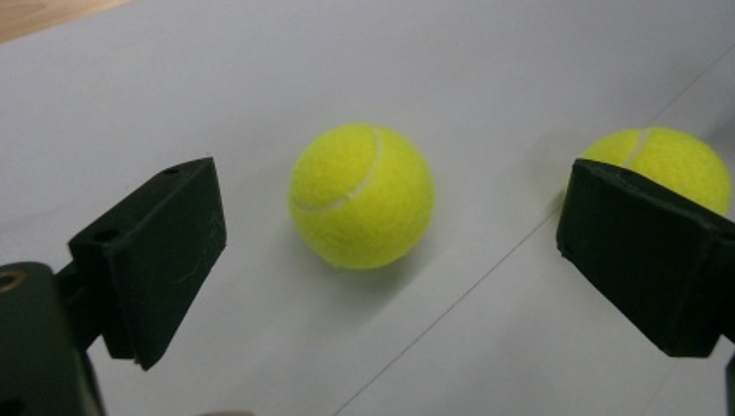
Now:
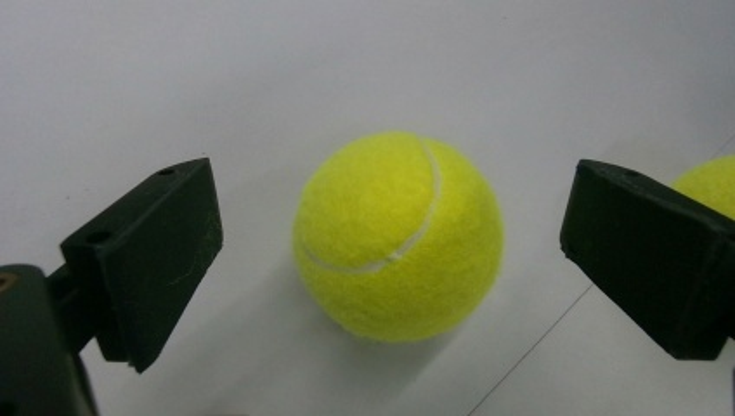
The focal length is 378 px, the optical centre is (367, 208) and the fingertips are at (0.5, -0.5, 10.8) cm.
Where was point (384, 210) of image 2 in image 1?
[343, 167]
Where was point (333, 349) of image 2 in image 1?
[322, 285]
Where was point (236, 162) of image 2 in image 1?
[243, 159]
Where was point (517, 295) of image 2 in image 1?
[463, 248]
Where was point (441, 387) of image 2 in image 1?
[403, 312]
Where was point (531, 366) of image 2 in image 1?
[473, 299]
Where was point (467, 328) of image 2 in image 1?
[423, 272]
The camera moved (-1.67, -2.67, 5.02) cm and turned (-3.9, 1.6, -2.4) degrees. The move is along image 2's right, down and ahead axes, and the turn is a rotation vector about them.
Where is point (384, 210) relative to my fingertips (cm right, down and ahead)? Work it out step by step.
Match in image 1: (343, 167)
Lens distortion: small
Without the rotation = (343, 167) rotated by (3.9, -1.6, 2.4) degrees = (334, 139)
Shift in y = 139 - 210 = -71 px
Pixels from centre = 139 - 208 = -69 px
Depth = (focal length × move down - pixels from centre × move ahead) / shift = (378 × (-2.67) - (-69) × 5.02) / (-71) = (-1009.26 - (-346.38)) / (-71) = -662.88 / (-71) = 9.3 cm
Right of the camera = (x - centre x) × depth / focal length = (384 - 367) × 9.3 / 378 = 0.4 cm
Down from the camera = (y - centre y) × depth / focal length = (210 - 208) × 9.3 / 378 = 0.0 cm
From the fingertips = (right, down, depth) - fingertips = (0.4, 0.0, 9.3) - (0.5, -0.5, 10.8) = (-0.1, 0.5, -1.5) cm
Between the fingers? yes
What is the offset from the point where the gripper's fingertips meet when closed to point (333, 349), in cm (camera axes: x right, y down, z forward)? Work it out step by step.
Match in image 1: (322, 285)
Lens distortion: small
Without the rotation = (322, 285) rotated by (3.9, -1.6, 2.4) degrees = (309, 257)
Shift in y = 257 - 349 = -92 px
Pixels from centre = 257 - 208 = 49 px
Depth = (focal length × move down - pixels from centre × move ahead) / shift = (378 × (-2.67) - 49 × 5.02) / (-92) = (-1009.26 - 245.98) / (-92) = -1255.24 / (-92) = 13.6 cm
Right of the camera = (x - centre x) × depth / focal length = (333 - 367) × 13.6 / 378 = -1.2 cm
Down from the camera = (y - centre y) × depth / focal length = (349 - 208) × 13.6 / 378 = 5.1 cm
From the fingertips = (right, down, depth) - fingertips = (-1.2, 5.1, 13.6) - (0.5, -0.5, 10.8) = (-1.7, 5.6, 2.8) cm
Between the fingers? no
